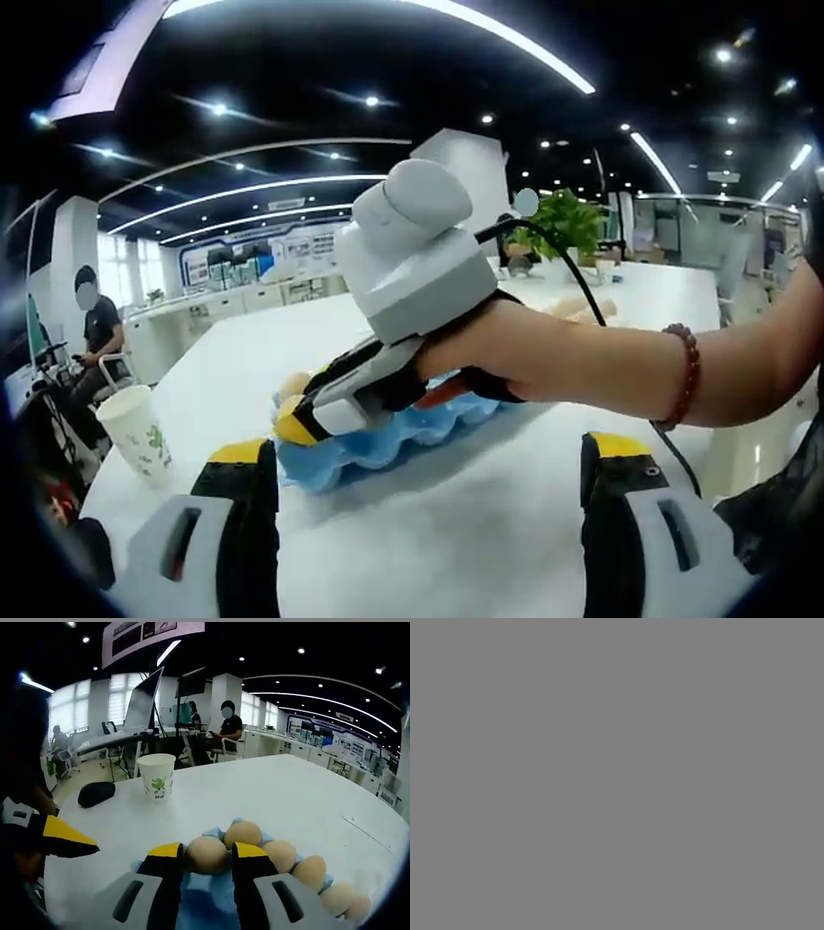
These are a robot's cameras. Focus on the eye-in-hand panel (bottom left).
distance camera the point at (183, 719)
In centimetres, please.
I'd estimate 145.6 centimetres.
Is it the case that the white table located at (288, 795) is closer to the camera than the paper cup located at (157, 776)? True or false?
false
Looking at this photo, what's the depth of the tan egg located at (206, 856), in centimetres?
Somewhere near 10.1 centimetres.
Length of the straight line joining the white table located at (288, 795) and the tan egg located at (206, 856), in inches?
~11.5 inches
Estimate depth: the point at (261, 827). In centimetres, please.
Approximately 20.1 centimetres.
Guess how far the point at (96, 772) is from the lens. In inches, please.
Estimated at 88.2 inches.
